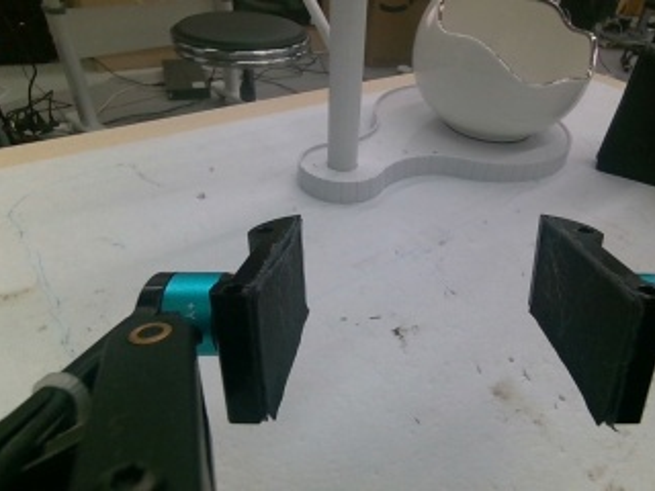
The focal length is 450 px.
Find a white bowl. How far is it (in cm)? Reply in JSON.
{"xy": [527, 84], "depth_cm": 29.3}
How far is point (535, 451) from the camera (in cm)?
16.7
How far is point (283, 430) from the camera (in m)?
0.164
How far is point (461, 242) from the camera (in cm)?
26.6
